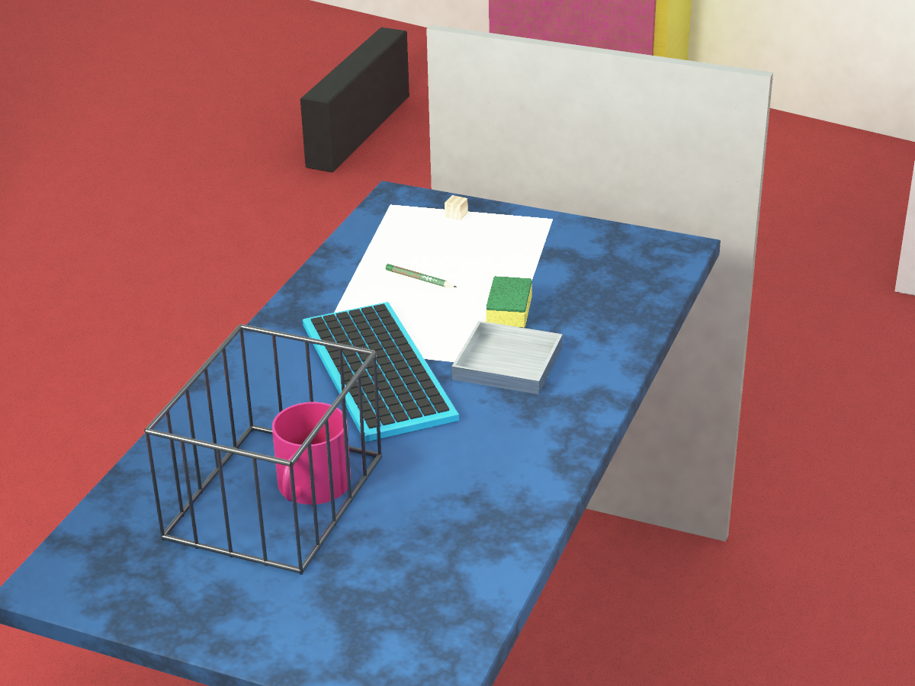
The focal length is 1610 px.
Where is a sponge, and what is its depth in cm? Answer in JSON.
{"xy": [509, 301], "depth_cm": 231.3}
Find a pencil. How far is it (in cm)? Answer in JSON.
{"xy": [418, 276], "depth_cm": 242.4}
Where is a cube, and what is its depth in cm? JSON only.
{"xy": [456, 207], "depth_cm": 257.2}
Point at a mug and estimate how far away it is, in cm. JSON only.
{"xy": [294, 434], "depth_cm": 202.9}
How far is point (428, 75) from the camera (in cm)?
283.6
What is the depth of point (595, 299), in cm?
237.4
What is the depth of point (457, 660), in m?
1.758
